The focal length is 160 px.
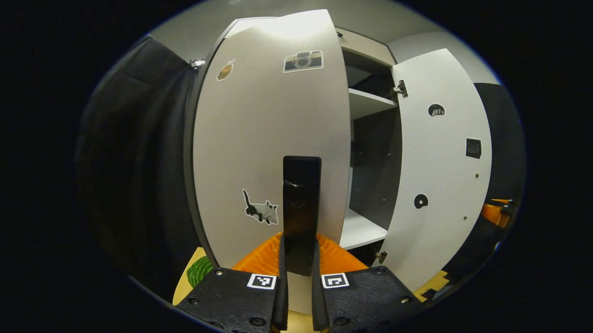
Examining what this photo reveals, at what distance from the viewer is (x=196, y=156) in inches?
8.57

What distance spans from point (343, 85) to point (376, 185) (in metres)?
0.44

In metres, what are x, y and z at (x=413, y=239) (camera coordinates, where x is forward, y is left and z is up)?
(0.268, -0.310, -0.218)

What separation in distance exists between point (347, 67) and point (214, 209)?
1.923ft

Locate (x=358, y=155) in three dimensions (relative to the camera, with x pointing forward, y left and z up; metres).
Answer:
(0.582, -0.253, 0.053)

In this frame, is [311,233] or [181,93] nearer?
[311,233]

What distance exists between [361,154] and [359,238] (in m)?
0.36

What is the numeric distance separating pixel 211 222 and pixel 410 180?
47.1 cm

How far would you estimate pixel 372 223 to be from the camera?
46.5 cm

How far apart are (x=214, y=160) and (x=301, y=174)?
0.16m

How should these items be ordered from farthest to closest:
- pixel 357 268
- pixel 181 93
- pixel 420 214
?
1. pixel 181 93
2. pixel 420 214
3. pixel 357 268

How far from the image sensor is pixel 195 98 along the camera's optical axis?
0.668 feet

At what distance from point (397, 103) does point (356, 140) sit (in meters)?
0.26

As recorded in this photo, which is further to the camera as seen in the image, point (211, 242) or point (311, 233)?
point (211, 242)

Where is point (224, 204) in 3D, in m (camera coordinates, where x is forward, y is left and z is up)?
(0.213, 0.112, -0.066)

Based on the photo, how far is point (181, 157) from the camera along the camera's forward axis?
785mm

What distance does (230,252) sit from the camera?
9.11 inches

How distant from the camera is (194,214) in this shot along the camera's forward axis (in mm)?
227

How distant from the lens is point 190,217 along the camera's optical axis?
79.4 cm

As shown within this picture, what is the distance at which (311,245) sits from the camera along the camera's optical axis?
4.74 inches

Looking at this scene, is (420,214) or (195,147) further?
(420,214)

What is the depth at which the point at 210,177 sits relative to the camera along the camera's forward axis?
0.704ft

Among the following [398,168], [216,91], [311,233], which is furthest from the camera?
[398,168]
